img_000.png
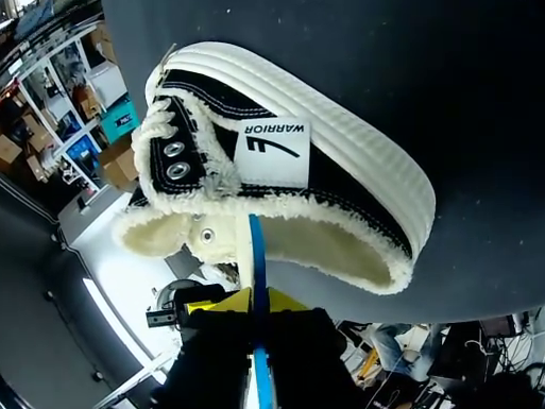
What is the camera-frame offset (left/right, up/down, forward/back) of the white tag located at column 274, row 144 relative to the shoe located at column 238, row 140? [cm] Right: 1.7 cm; down: 0.4 cm; back: 0.6 cm
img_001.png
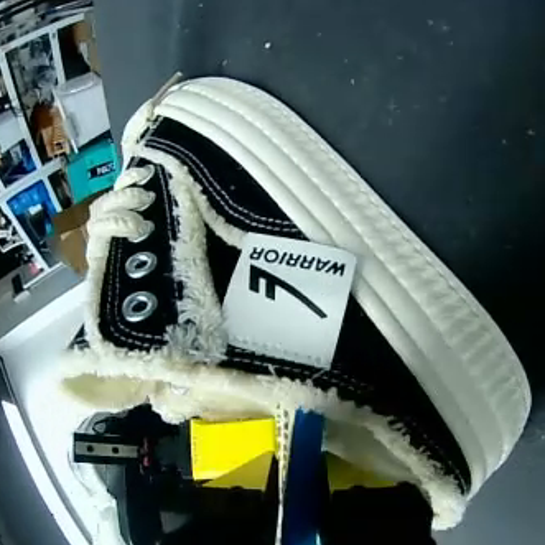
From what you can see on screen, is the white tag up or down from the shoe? Up
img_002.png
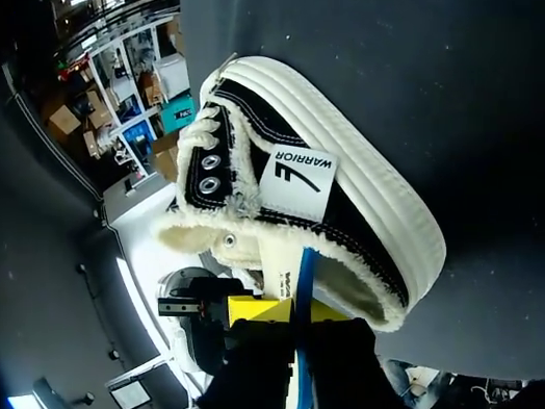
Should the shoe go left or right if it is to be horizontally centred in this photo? Left
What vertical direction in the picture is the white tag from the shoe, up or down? Up
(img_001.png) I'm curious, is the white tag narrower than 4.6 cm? Yep
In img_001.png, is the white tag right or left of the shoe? Left
